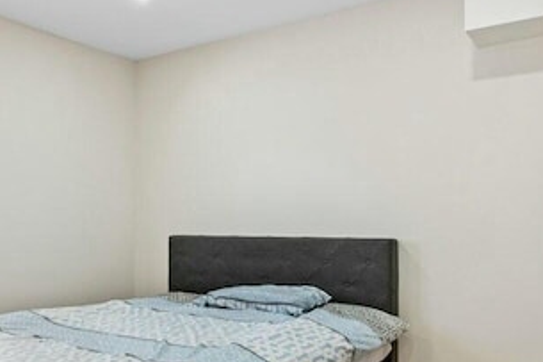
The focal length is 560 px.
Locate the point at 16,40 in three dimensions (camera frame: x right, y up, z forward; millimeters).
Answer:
(-1756, 965, 3810)

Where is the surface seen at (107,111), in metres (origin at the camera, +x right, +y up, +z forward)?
(-1.33, 0.56, 4.51)

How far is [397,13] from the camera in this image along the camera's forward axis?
12.2 ft

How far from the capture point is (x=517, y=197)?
327 cm

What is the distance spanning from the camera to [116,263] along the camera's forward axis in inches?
177

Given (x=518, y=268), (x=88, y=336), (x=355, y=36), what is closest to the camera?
(x=88, y=336)

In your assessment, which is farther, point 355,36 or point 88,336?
point 355,36

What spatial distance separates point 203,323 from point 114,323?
46 centimetres

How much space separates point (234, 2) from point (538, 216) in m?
2.16

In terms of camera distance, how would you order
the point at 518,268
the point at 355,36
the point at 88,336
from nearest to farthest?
the point at 88,336 < the point at 518,268 < the point at 355,36

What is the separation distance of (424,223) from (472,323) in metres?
0.63

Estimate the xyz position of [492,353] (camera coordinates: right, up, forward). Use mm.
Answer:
(1216, -974, 3243)

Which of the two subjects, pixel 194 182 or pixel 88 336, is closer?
pixel 88 336

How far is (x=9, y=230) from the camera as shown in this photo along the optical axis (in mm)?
3616

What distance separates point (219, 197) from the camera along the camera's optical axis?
427cm

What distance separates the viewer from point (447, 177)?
11.4ft

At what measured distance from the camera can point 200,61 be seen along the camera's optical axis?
14.7ft

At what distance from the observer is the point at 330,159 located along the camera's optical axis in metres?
3.84

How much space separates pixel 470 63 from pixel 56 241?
9.62 feet

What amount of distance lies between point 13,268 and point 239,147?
183cm

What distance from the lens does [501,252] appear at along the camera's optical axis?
3276mm

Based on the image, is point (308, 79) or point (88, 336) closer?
point (88, 336)

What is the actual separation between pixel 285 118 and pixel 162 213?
51.4 inches
